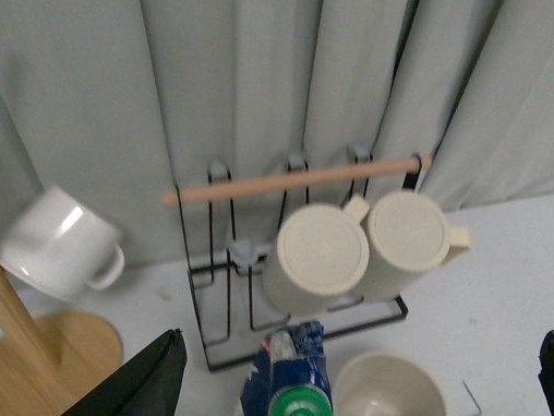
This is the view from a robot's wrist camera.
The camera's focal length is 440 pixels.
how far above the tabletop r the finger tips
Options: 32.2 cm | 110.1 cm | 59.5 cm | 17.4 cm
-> 32.2 cm
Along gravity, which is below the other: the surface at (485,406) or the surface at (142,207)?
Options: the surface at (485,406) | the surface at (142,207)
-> the surface at (485,406)
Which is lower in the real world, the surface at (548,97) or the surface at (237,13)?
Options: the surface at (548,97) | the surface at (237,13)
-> the surface at (548,97)
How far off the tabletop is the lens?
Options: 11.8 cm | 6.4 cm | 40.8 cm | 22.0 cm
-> 40.8 cm
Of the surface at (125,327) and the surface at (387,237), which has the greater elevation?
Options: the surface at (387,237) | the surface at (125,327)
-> the surface at (387,237)
